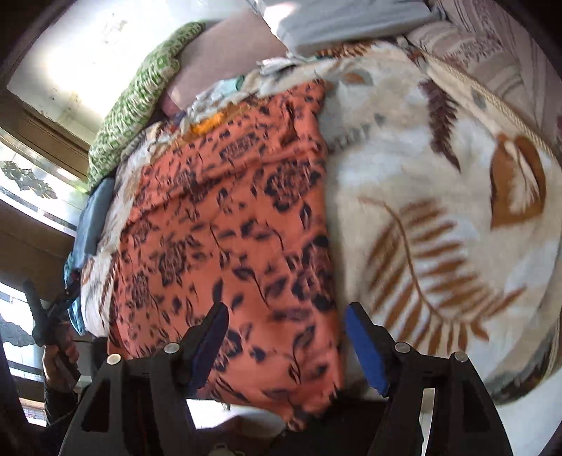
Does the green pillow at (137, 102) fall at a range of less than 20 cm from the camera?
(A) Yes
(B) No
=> B
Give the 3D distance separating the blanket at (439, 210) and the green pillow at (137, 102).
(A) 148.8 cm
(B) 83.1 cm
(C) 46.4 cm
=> B
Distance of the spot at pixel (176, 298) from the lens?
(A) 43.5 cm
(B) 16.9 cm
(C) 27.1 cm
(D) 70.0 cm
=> C
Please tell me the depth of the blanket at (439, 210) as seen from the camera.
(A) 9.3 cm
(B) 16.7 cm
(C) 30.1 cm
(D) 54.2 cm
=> B
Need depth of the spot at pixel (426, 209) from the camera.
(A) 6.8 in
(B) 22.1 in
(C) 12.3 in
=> A
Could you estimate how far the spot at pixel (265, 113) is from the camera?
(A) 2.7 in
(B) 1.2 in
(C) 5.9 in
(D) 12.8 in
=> D
